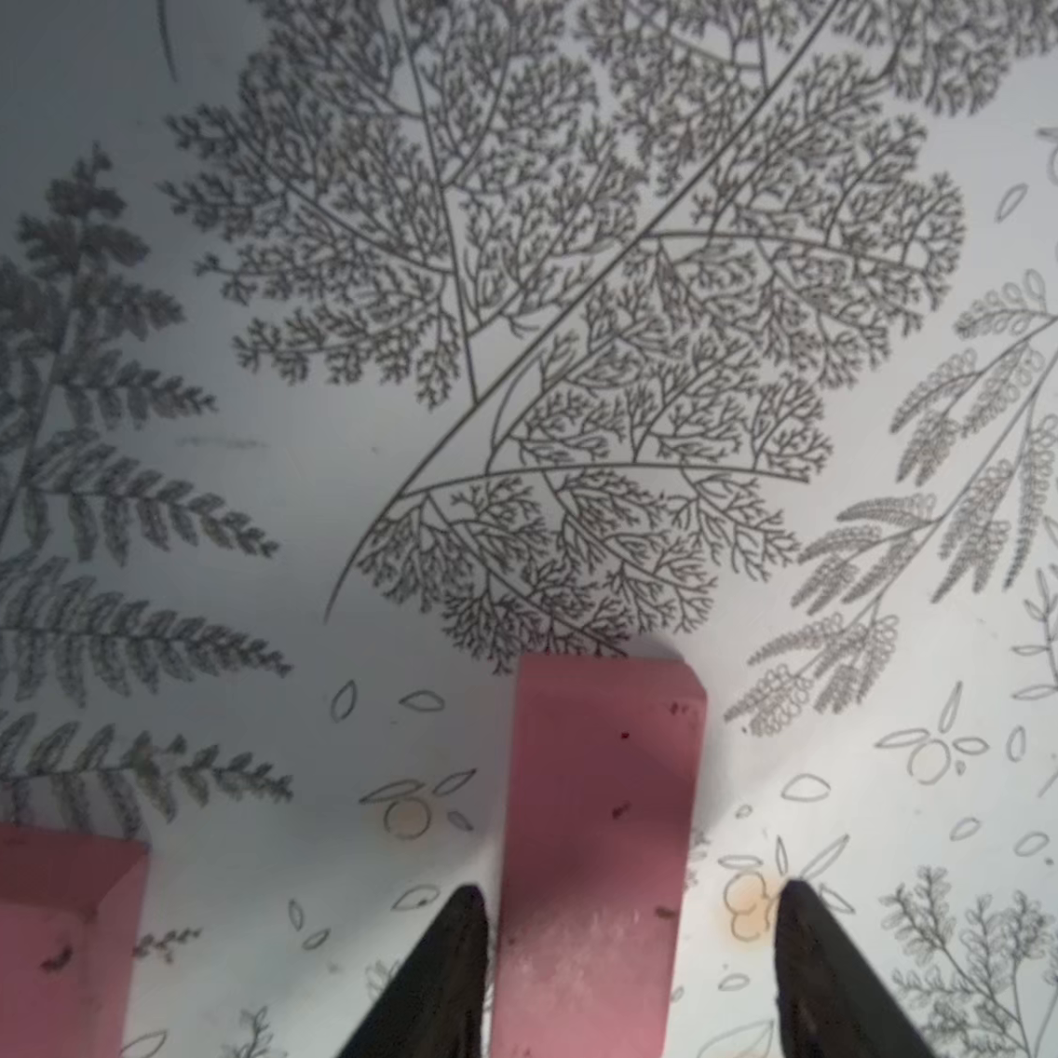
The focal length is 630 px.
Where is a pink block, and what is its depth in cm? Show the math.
Position in the image: (610, 719)
Edge pixels: (504, 857), (684, 870)
Apparent size = sqrt((684 - 504)^2 + (870 - 857)^2) = 180 px
True size: about 2.6 cm
Distance from the camera = focal length * true size / apparent size = 630 * 2.6 / 180 = 9.1 cm
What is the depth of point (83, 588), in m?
0.091
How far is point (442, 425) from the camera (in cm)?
9.3
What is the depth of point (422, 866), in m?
0.105
